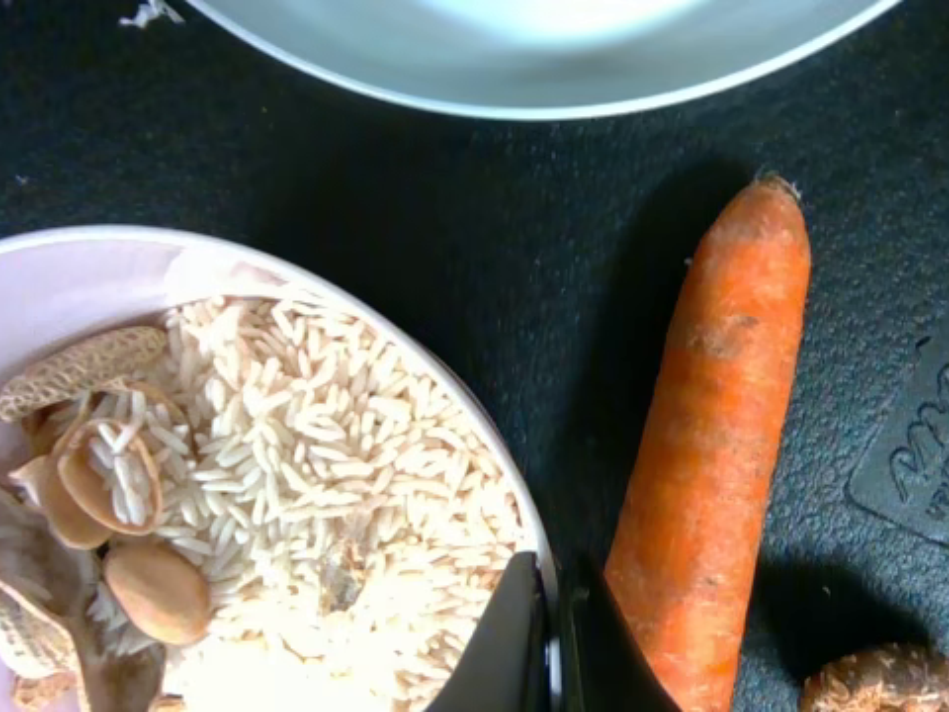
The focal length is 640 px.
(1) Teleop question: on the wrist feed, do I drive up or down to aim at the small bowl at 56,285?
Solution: up
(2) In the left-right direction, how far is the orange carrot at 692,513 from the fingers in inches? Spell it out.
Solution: right by one inch
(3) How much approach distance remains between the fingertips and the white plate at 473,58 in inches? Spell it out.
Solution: two inches
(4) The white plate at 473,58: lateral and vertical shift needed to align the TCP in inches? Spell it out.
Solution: left by one inch / up by three inches
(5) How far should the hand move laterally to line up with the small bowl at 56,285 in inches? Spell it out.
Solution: left by three inches
